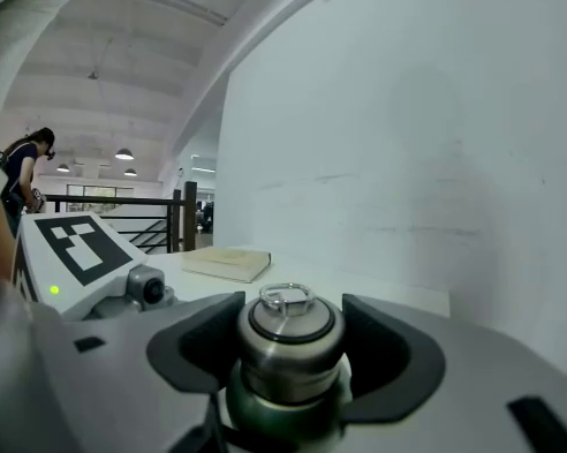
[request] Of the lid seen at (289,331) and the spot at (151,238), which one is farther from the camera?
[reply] The spot at (151,238) is deeper.
